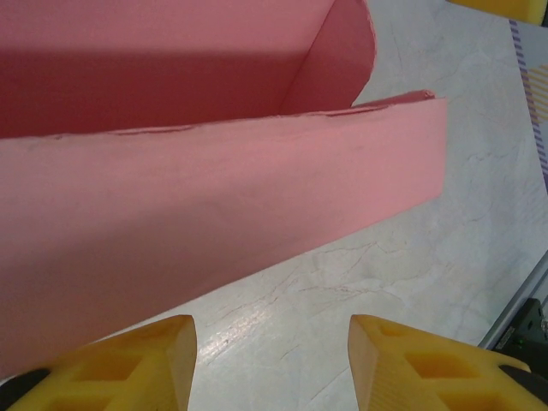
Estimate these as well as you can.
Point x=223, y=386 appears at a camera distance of 184 mm.
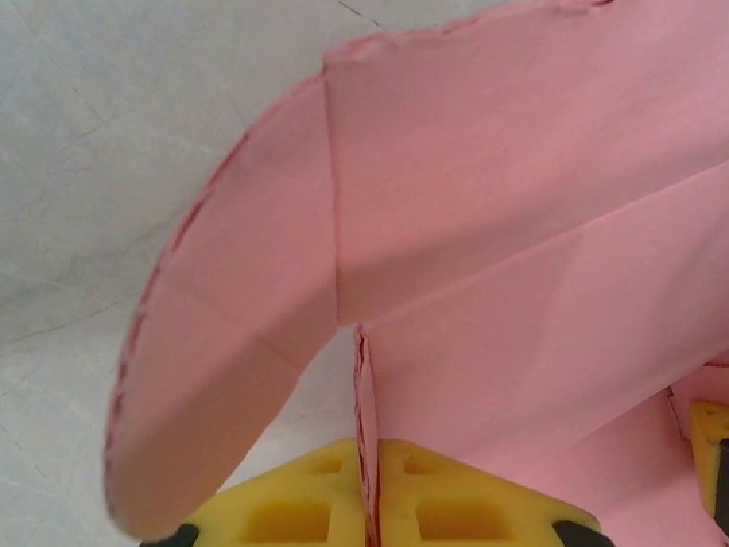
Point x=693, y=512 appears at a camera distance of 209 mm.
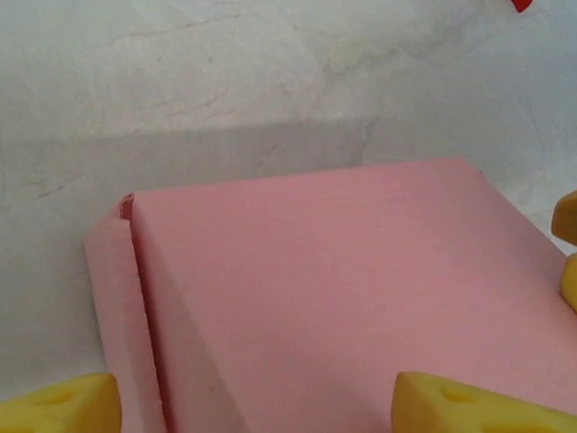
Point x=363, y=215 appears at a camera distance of 148 mm.
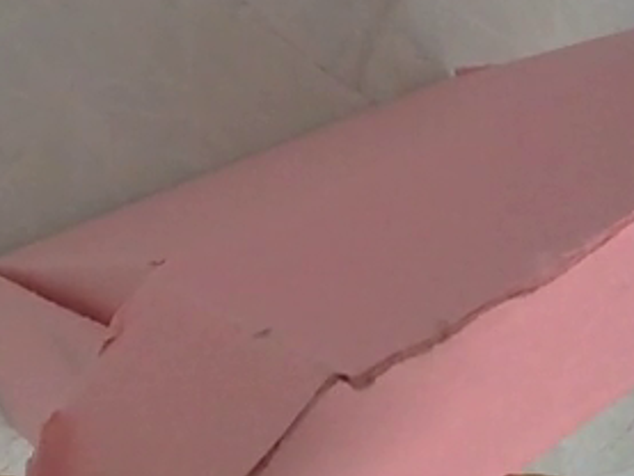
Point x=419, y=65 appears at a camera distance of 266 mm.
